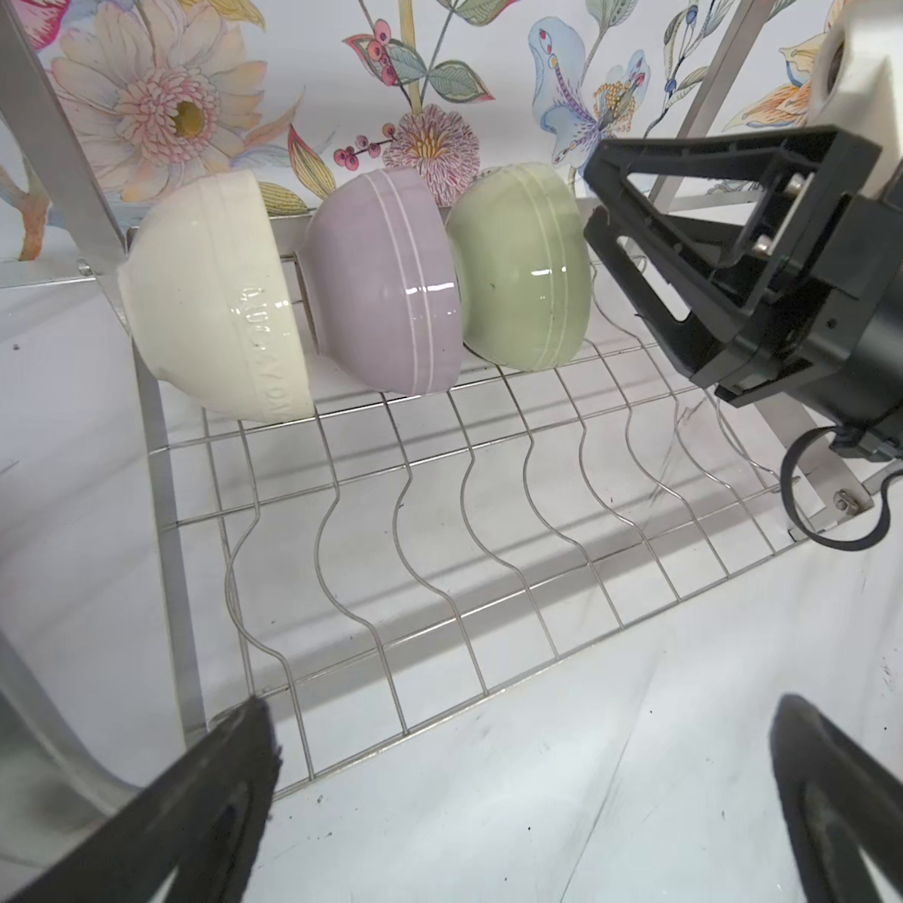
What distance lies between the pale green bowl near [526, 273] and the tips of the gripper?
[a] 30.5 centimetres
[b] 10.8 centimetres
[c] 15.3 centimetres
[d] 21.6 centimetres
[d]

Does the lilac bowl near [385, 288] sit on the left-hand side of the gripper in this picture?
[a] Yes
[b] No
[a]

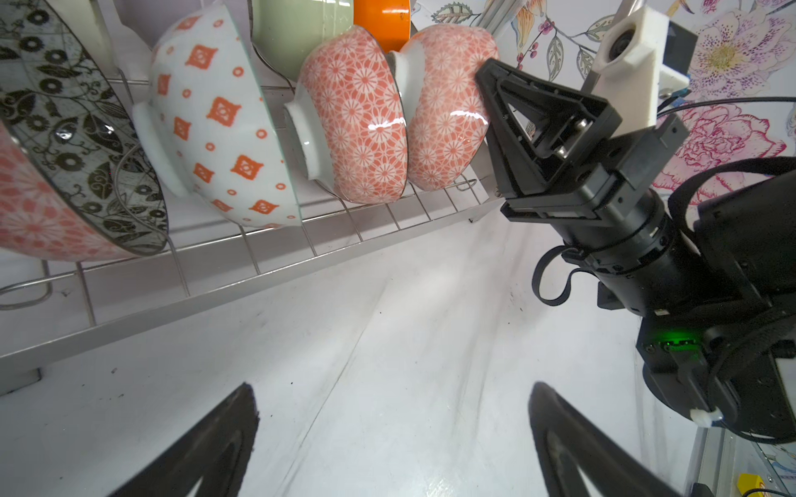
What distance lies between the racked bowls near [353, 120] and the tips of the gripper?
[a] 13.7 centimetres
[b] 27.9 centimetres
[a]

